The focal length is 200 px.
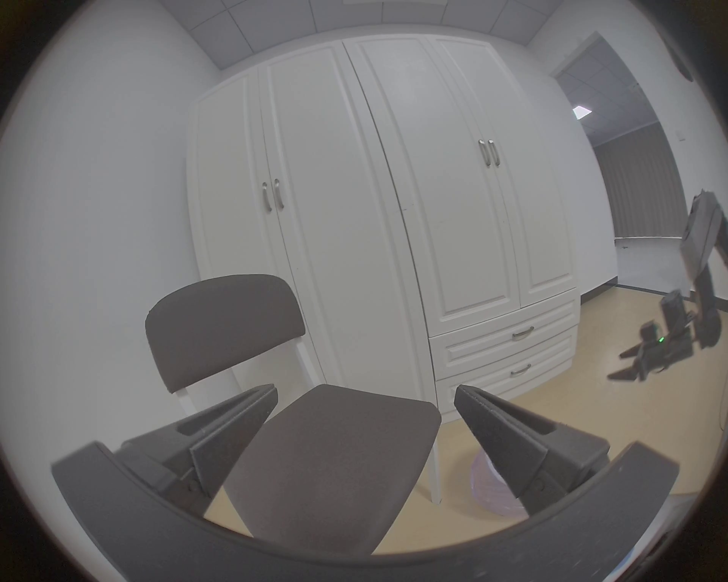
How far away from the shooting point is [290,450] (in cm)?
30.6

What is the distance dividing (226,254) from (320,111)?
62.6 cm

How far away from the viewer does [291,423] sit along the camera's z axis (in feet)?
1.282

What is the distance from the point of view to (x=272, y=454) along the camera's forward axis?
296 mm

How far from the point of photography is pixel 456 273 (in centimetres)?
63.0

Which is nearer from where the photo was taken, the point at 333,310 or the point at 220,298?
the point at 220,298

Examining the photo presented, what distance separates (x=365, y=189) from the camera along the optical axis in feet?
1.949

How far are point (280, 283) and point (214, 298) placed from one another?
0.608 ft

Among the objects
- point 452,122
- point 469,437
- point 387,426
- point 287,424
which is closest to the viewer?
point 387,426

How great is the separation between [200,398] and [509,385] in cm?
137.2

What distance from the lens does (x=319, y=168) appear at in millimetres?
584

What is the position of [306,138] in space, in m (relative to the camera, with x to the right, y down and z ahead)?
(-0.197, -0.537, 0.566)

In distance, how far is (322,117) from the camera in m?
0.552

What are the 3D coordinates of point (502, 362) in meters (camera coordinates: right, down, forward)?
(0.572, 0.287, 0.674)

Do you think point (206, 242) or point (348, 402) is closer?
point (348, 402)

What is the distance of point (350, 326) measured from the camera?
66.3 cm

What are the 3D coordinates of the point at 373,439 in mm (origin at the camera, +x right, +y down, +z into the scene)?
(19, 270, 308)

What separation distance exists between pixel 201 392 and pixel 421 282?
1040mm

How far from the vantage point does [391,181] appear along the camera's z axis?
0.588 m

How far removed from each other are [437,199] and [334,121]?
0.459m

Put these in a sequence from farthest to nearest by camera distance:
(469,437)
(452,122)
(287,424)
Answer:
1. (469,437)
2. (452,122)
3. (287,424)

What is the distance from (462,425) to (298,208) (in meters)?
1.069
